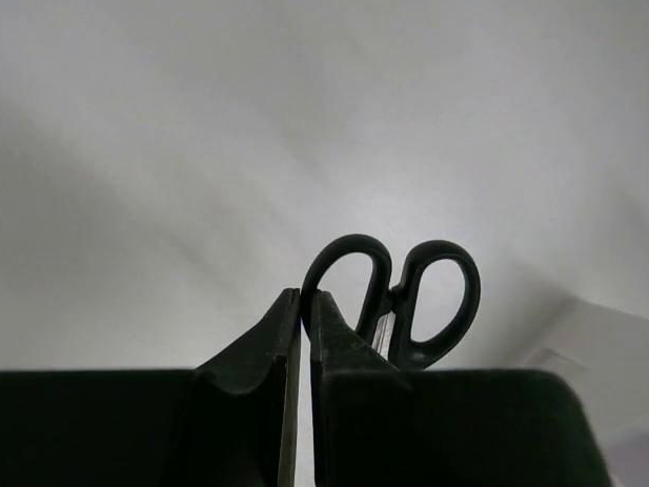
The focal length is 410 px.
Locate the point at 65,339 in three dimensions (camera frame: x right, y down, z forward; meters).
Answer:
(-0.158, 0.058, 0.247)

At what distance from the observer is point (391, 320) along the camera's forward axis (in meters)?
0.149

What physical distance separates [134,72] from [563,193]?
0.300m

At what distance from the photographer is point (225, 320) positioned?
266mm

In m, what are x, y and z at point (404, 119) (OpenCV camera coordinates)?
(0.052, -0.081, 0.270)

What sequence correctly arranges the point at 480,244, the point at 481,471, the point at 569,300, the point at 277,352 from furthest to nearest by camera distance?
the point at 569,300
the point at 480,244
the point at 277,352
the point at 481,471

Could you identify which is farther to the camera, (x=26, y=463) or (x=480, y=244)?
(x=480, y=244)

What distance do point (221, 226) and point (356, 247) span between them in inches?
5.29

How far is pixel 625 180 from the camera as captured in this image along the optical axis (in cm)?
31.4

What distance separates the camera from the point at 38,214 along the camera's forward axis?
9.21 inches

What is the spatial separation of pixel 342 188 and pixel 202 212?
0.293 feet

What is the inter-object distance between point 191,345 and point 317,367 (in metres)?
0.206

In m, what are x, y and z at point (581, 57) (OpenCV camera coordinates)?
(0.181, -0.131, 0.290)

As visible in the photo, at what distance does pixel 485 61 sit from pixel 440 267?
0.466 feet

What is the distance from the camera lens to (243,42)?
0.243 meters

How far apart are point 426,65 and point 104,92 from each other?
195 millimetres

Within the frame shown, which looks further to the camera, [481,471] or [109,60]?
[109,60]

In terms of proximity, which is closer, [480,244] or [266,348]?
[266,348]

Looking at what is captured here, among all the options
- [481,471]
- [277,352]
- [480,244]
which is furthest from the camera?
[480,244]

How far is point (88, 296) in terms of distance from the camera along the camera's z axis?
0.808ft

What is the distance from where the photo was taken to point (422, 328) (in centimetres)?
29.7

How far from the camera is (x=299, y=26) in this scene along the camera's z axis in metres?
0.248

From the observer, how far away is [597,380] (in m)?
0.255
